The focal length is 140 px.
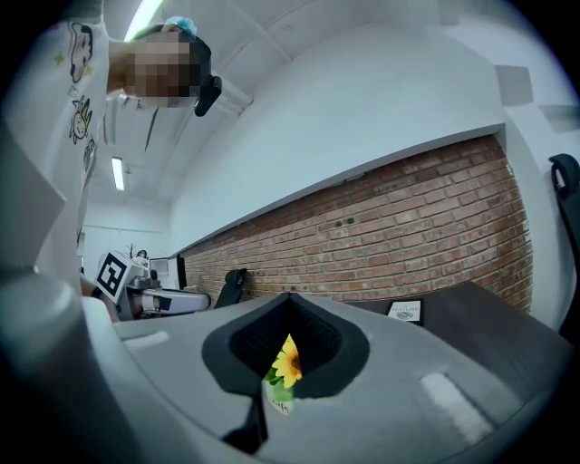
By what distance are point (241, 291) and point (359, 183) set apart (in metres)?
1.018

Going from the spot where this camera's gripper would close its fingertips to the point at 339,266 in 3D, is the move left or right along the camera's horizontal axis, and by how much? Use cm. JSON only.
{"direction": "right", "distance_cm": 28.0}

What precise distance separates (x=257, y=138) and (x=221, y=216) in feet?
2.554

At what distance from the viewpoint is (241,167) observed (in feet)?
3.652

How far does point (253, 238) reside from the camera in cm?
114.1

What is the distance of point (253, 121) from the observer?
3.644 feet

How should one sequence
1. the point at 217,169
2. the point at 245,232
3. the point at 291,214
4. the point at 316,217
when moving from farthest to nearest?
the point at 217,169 → the point at 245,232 → the point at 291,214 → the point at 316,217

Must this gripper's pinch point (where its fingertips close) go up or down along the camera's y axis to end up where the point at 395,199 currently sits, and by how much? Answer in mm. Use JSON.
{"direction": "up", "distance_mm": 190}

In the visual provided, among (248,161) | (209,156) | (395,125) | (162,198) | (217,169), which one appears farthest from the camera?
(162,198)

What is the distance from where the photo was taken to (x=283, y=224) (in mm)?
968

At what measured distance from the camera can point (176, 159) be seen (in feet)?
6.632

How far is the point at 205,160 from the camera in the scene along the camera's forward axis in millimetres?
1730

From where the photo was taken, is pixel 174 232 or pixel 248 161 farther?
pixel 174 232

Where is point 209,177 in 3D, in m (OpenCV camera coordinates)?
(-1.002, -0.630, 1.527)

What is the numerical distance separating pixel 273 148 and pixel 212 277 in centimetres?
162.4

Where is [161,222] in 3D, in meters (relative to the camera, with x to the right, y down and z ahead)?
(-3.428, -0.134, 2.902)

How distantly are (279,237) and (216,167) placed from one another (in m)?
1.220

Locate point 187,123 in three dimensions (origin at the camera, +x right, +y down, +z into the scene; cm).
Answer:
(-150.8, -152.5, 145.0)

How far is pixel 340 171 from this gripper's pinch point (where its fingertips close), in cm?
65.9

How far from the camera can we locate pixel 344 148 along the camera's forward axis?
611 millimetres

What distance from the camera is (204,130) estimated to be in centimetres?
166.7

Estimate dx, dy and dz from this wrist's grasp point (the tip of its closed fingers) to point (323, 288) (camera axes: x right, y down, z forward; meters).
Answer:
(0.207, 0.307, 0.652)

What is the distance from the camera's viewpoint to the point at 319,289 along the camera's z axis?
0.773m

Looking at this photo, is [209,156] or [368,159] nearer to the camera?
[368,159]

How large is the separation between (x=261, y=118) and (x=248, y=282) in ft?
4.858

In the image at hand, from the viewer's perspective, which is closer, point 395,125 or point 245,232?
point 395,125

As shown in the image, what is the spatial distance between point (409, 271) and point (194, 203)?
2411mm
